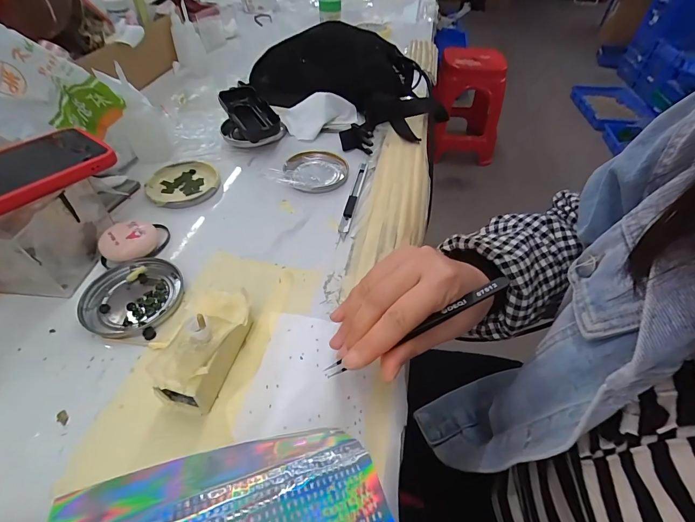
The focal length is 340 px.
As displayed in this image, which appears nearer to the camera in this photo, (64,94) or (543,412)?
(543,412)

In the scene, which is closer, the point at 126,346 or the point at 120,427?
the point at 120,427

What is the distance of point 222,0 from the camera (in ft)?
4.323

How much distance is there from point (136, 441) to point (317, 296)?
0.162 metres

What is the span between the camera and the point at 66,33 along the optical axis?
48.6 centimetres

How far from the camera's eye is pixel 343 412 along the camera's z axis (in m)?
0.235

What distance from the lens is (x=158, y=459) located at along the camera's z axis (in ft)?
0.700

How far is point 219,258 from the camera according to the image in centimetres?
33.1

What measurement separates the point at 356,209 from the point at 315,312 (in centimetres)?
13.9

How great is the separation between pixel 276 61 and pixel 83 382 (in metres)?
0.543

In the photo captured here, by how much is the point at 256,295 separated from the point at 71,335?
145mm

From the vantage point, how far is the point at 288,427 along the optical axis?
0.228 meters

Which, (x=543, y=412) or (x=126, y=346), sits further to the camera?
(x=126, y=346)

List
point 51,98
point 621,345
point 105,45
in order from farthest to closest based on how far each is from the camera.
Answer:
point 105,45 → point 51,98 → point 621,345

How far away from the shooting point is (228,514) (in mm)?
132

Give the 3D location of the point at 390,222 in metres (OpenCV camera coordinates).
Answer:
(0.045, -0.041, 0.361)

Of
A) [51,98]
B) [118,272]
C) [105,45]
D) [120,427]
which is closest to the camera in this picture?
[120,427]

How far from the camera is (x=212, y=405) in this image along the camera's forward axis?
0.236 meters

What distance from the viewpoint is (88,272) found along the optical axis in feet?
1.038

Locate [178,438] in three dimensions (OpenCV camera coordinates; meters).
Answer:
(-0.110, 0.115, 0.221)

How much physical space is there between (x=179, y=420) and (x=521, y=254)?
0.923 feet

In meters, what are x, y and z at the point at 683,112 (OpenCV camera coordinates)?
(0.228, -0.101, 0.231)

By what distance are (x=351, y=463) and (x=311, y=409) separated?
0.083 m
